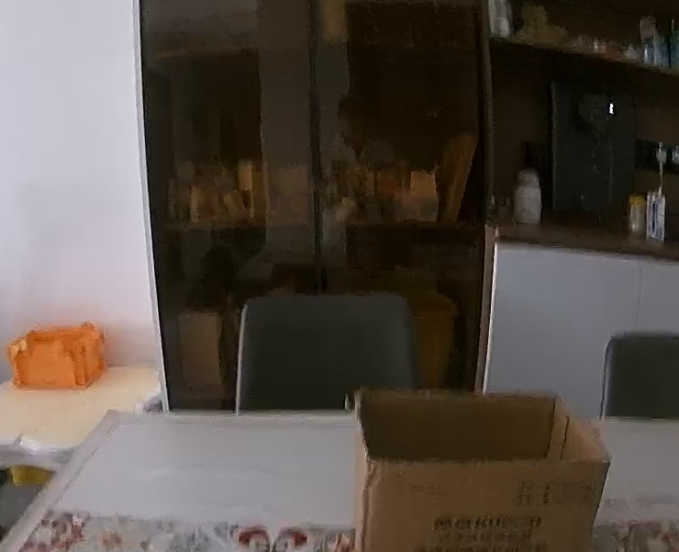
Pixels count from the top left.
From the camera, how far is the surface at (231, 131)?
approx. 137.3 cm
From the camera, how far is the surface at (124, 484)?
approx. 65.1 cm
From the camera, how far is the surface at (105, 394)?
approx. 154.3 cm
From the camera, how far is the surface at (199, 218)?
approx. 141.7 cm
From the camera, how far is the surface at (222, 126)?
approx. 136.8 cm
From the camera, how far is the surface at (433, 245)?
approx. 145.5 cm
